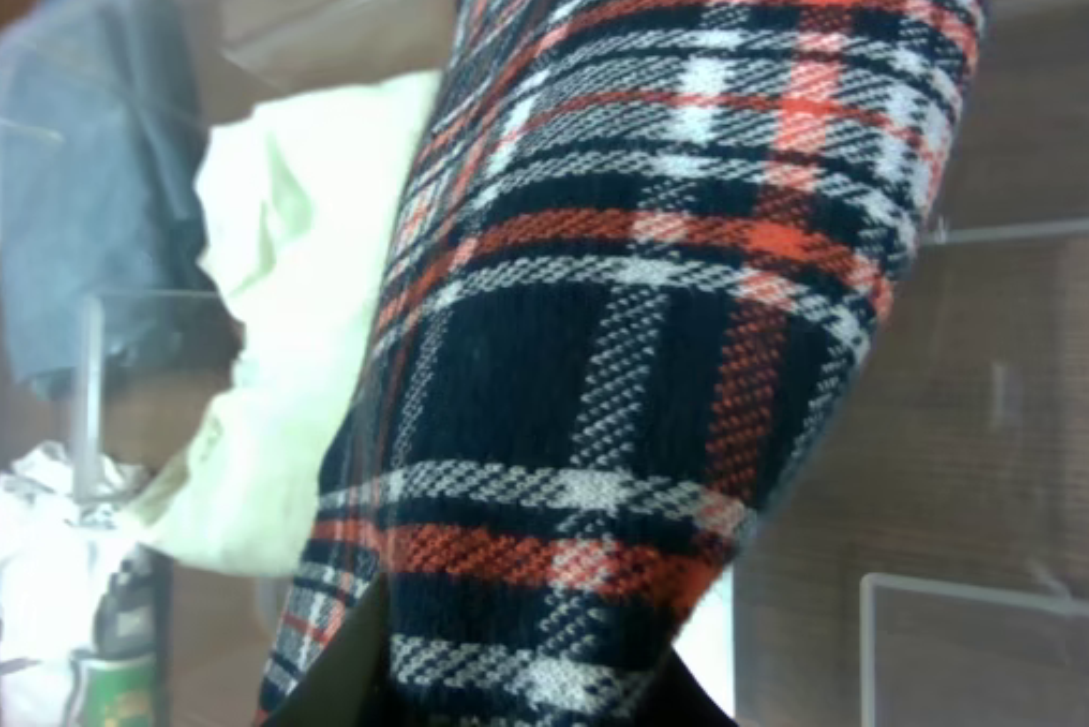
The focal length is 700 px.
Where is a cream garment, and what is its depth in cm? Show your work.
Location: (305, 168)
Endpoints: (197, 564), (329, 91)
Span in pixels = sqrt((329 - 197)^2 + (564 - 91)^2) = 491 px
Actual span ≈ 17.6 cm
Distance = focal length * actual span / span in pixels = 700 * 17.6 / 491 = 25.1 cm
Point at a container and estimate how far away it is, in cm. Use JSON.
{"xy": [961, 588], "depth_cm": 20.6}
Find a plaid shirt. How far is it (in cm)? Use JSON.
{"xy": [562, 316], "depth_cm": 6.7}
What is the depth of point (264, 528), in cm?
23.6
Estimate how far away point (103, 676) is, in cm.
38.9
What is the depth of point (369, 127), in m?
0.23
